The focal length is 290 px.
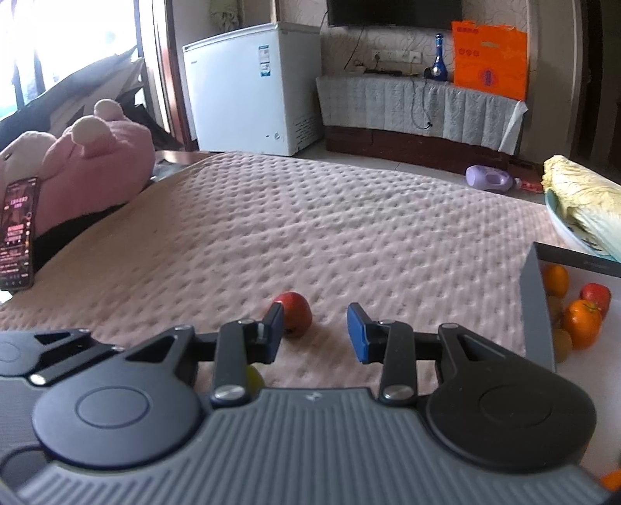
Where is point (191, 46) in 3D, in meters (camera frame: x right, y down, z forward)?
(-0.863, -1.335, 1.536)

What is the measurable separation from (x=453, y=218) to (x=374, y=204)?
0.10 meters

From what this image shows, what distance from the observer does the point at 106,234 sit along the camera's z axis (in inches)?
12.73

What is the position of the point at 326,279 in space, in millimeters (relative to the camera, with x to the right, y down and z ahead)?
(10, 35, 244)

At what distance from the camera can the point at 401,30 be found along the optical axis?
59.39 inches

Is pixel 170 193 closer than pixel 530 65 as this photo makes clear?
Yes

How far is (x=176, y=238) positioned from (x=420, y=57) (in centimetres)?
194.8

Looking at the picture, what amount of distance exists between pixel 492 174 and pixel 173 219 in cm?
151.8

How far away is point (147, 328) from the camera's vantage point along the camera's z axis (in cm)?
20.1

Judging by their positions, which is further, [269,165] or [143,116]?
[143,116]

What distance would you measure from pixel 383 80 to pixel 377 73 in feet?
1.13

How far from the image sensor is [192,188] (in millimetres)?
414

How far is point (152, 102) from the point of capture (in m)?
1.77

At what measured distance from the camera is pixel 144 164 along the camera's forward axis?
1.251ft

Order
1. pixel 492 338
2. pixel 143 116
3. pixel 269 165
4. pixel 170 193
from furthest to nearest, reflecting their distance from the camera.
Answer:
1. pixel 143 116
2. pixel 269 165
3. pixel 170 193
4. pixel 492 338

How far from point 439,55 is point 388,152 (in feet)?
2.41

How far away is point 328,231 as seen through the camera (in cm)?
30.1

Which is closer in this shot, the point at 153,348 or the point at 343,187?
the point at 153,348

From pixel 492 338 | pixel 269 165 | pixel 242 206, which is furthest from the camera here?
pixel 269 165

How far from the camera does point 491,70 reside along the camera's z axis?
43.04 inches

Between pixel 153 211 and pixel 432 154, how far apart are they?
1530 mm

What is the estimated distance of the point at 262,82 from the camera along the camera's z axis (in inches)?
60.14

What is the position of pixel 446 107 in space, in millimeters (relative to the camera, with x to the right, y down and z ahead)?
(707, -709, 1332)
